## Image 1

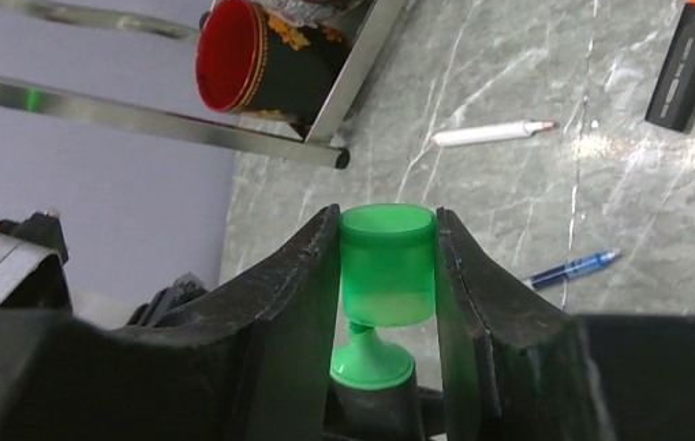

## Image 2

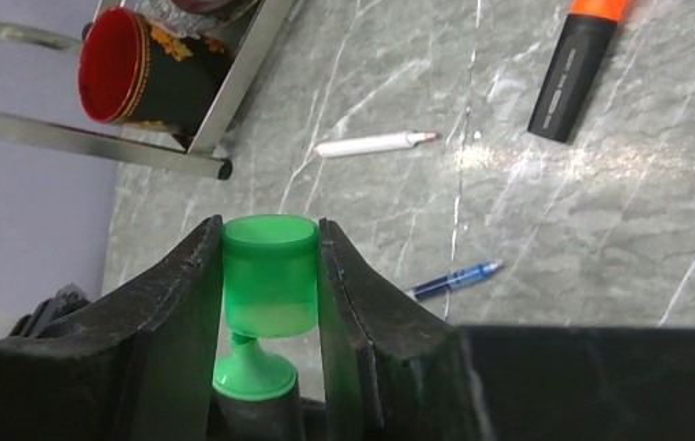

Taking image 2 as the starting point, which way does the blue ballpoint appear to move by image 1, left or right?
right

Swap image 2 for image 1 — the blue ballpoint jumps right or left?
right

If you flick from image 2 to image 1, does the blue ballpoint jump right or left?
right

